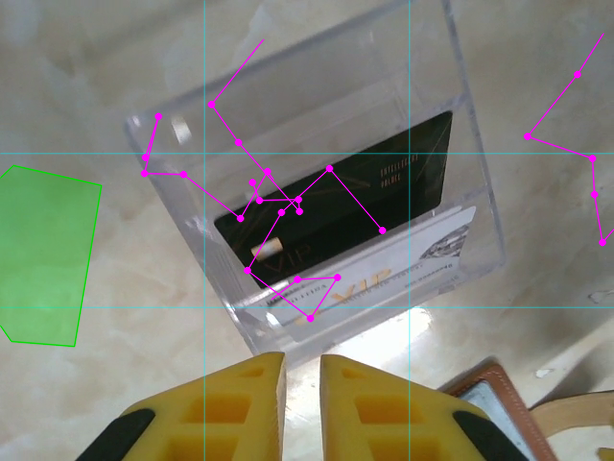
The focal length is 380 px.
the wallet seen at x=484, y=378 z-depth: 200 mm
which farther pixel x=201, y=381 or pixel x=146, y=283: Pixel x=146, y=283
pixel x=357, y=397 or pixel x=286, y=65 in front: Pixel x=357, y=397
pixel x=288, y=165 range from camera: 174 mm
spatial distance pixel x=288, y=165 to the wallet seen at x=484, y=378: 153 mm
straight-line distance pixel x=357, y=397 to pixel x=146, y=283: 134 mm
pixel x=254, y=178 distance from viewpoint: 173 mm
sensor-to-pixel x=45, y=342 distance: 174 mm
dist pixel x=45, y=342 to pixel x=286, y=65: 168 mm
